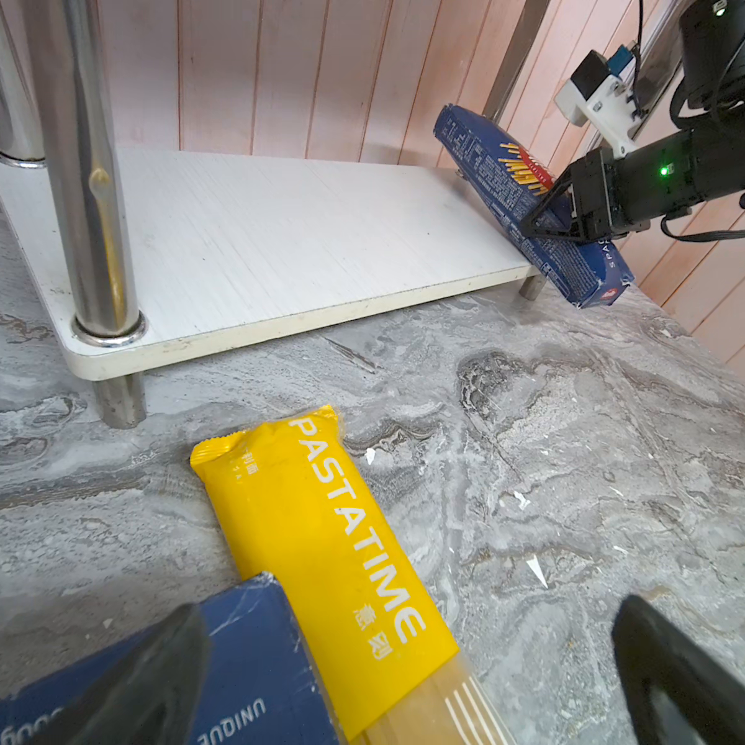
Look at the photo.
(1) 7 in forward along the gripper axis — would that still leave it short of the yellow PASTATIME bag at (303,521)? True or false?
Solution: False
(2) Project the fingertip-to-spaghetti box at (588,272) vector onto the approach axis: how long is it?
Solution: 13.0 in
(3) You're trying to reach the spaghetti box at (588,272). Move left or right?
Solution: Right
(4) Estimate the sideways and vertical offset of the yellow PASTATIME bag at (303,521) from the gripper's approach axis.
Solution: Left by 2.0 in, then down by 2.6 in
